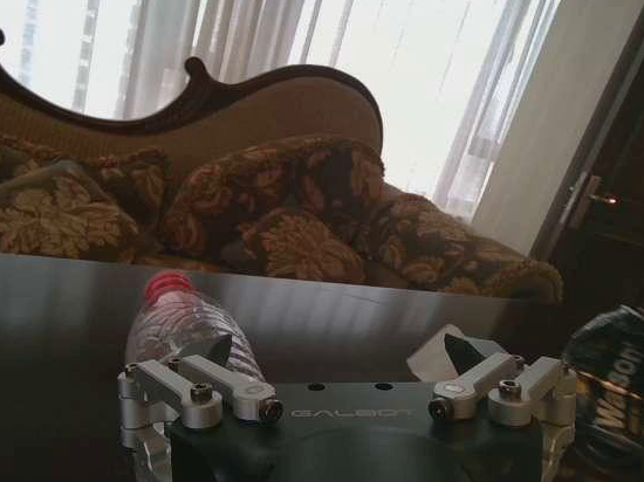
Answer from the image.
Operator: Is the point at [121, 173] at a shallower depth than the point at [187, 28]? Reply YES or NO.
Robot: YES
Operator: As seen in the photo, which lies farther from the camera: the point at [610, 15] or the point at [512, 4]?
Robot: the point at [512, 4]
Operator: Is the distance from the camera to the point at [316, 9] smaller than the distance from the camera to the point at [305, 228]? Reply YES or NO.
Robot: NO
Operator: the depth at the point at [500, 81], in meters?
Robot: 2.85 metres
